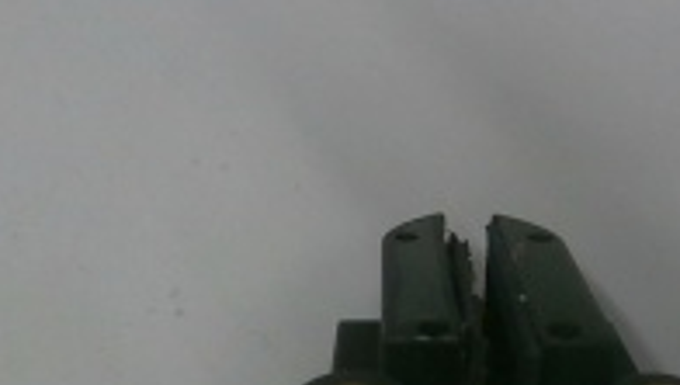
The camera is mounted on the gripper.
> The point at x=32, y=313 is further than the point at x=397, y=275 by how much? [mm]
around 35 mm
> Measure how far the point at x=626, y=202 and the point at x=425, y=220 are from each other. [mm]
around 33 mm
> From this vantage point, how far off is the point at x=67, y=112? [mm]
around 137 mm
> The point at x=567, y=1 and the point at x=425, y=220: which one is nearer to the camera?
the point at x=425, y=220
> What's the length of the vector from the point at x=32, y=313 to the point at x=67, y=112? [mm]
around 37 mm
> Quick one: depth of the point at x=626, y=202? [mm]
around 120 mm
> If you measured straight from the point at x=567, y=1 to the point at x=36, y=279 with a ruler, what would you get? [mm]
around 104 mm
